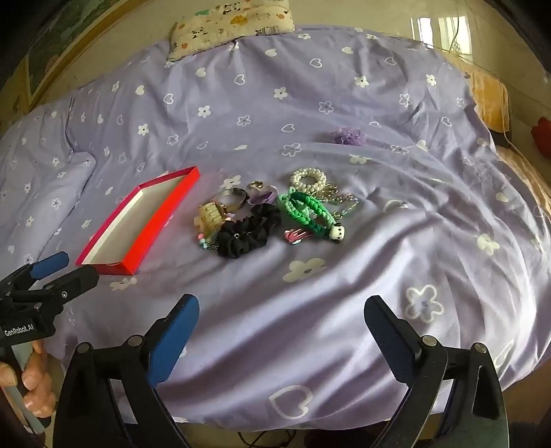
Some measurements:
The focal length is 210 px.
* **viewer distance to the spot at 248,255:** 10.1 inches
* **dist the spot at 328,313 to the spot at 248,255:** 4.8 inches
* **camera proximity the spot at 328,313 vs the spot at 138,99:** The spot at 328,313
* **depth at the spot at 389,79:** 19.1 inches
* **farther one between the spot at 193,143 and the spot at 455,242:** The spot at 193,143
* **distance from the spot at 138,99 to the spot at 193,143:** 12.5 inches
